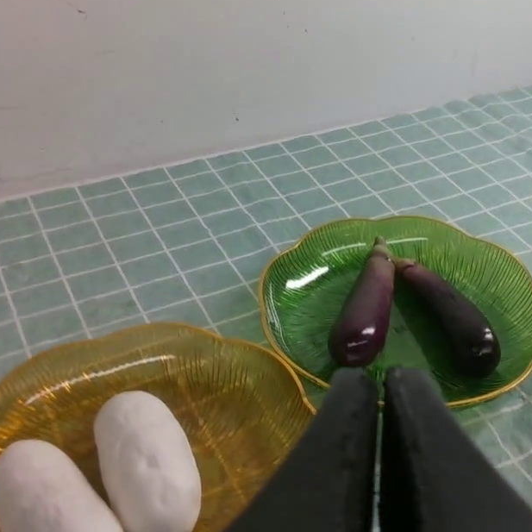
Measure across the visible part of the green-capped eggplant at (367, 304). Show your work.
Physical size ≈ 3.9 cm
Endpoints: (348, 295), (390, 315)
Apparent size = √((390 - 348)² + (315 - 295)²) = 47 px
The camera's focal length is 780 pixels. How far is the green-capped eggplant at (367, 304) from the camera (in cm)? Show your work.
Distance from the camera = focal length · physical size / apparent size = 780 · 3.9 / 47 = 64.7 cm
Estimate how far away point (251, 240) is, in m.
0.78
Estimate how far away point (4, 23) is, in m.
0.72
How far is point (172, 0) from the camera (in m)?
0.79
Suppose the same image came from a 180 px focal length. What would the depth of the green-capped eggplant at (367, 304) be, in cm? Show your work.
Distance from the camera = focal length · physical size / apparent size = 180 · 3.9 / 47 = 14.9 cm
